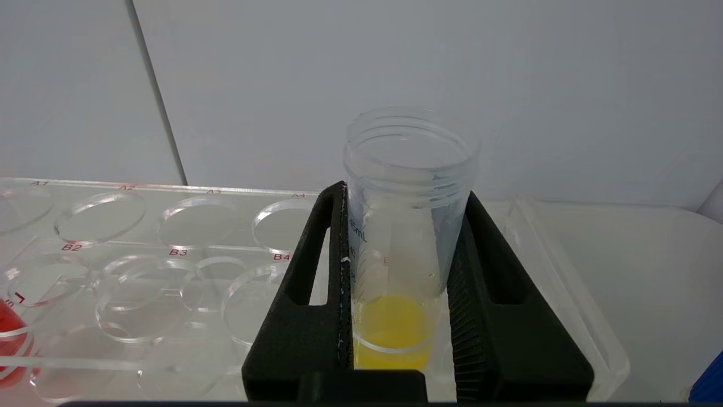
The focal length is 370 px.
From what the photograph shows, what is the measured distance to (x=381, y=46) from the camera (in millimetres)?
216

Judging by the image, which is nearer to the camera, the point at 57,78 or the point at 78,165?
the point at 57,78

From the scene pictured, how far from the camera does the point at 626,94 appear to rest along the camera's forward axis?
234 millimetres

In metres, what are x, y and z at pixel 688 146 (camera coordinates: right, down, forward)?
(0.228, -0.043, 0.257)

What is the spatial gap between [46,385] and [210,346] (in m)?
0.065

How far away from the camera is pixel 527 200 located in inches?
11.24

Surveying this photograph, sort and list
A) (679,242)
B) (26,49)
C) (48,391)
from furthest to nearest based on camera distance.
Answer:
1. (679,242)
2. (26,49)
3. (48,391)

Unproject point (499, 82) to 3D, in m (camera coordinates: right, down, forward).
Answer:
(0.084, -0.078, 0.229)

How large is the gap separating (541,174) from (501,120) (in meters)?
0.059

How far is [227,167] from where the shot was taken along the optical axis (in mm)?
268

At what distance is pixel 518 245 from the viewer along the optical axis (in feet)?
0.804

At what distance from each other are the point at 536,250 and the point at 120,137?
294mm

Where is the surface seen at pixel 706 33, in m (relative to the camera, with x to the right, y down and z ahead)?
(0.198, -0.101, 0.212)

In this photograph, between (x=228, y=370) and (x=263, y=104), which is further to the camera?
(x=263, y=104)

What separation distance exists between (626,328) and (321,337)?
0.198m

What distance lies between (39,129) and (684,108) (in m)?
0.435

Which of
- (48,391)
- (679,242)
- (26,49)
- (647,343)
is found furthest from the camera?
(679,242)

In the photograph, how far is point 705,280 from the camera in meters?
0.227

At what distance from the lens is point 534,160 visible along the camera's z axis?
26.4 cm

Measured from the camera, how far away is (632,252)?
0.800ft

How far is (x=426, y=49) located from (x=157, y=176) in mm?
212

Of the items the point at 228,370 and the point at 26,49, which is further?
the point at 26,49

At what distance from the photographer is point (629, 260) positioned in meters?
0.238
